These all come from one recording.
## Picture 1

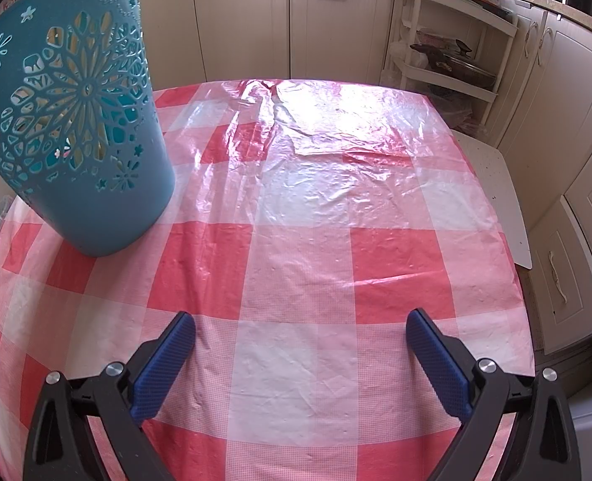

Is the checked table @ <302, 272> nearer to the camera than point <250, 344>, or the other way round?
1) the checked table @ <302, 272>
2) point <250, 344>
2) point <250, 344>
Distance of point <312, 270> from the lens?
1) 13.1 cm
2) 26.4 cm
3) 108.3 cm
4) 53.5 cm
1) 13.1 cm
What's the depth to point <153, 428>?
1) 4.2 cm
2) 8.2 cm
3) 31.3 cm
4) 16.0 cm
2) 8.2 cm
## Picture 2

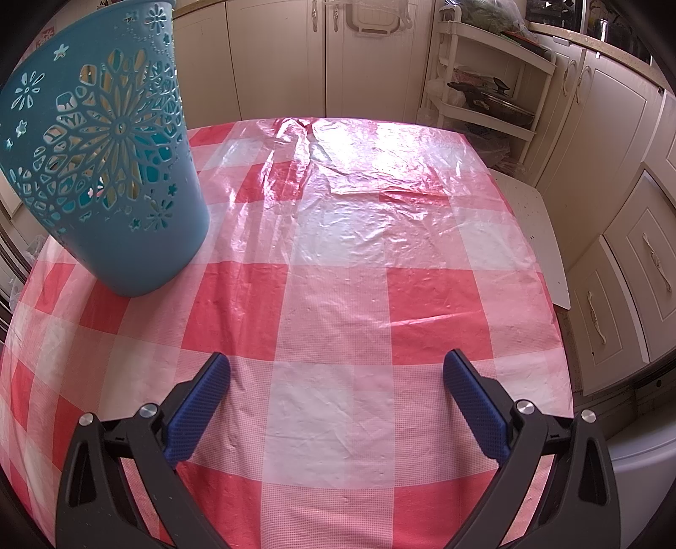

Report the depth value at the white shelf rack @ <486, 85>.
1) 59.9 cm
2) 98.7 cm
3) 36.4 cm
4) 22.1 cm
1) 59.9 cm
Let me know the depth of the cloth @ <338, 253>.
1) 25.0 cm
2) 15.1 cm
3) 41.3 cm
2) 15.1 cm
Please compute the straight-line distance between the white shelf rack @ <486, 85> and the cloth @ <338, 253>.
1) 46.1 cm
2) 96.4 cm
2) 96.4 cm
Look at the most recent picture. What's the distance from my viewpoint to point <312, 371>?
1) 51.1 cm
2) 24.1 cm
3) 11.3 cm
3) 11.3 cm
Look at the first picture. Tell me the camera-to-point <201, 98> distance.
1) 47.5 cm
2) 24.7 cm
2) 24.7 cm
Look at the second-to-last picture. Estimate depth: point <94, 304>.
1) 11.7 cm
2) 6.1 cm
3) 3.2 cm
1) 11.7 cm
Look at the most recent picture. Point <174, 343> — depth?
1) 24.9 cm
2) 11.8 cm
2) 11.8 cm
